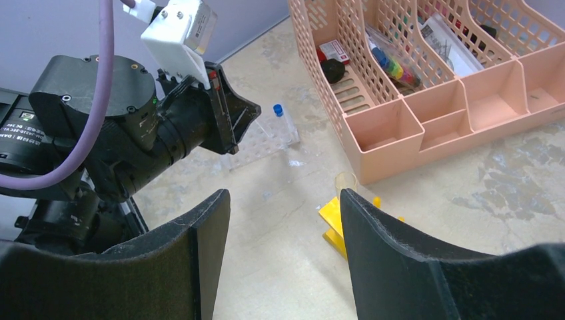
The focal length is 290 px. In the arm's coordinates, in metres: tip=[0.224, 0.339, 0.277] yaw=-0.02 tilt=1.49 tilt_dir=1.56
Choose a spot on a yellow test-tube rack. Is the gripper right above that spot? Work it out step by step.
Yellow test-tube rack: pixel (330, 215)
Where the gripper would land: (332, 291)
Error right in the picture ~ 0.012 m
Error up in the picture ~ 0.061 m
Picture right, in the arm's axes = (cos(yaw), sin(yaw)) = (cos(-0.02), sin(-0.02)) = (1.000, -0.020)
Picture up, in the arm's axes = (-sin(yaw), cos(yaw)) = (0.020, 1.000)
Move = error right * picture right + error up * picture up = 0.012 * (1.000, -0.020) + 0.061 * (0.020, 1.000) = (0.013, 0.061) m
Goal = tip + move = (0.224, 0.339) + (0.013, 0.061) = (0.237, 0.400) m
Distance to move = sqrt(0.013**2 + 0.061**2) = 0.062 m
Lined up (within 0.02 m)? 0.062 >= 0.02, so no
